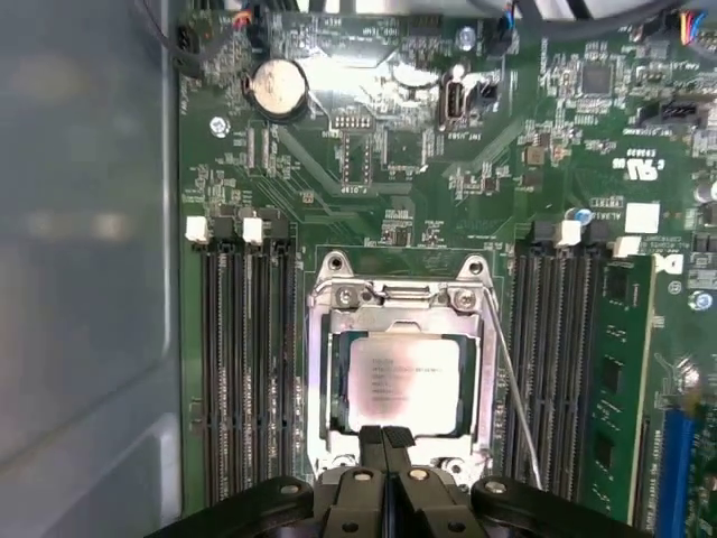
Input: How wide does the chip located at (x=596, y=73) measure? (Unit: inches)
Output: 0.5 inches
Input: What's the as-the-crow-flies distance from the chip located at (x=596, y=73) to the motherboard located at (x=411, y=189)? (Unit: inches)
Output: 3.4 inches
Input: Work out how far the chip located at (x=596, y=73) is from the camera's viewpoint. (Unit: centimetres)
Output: 17.2 centimetres
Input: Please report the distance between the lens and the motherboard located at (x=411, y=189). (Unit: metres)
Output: 0.177 metres
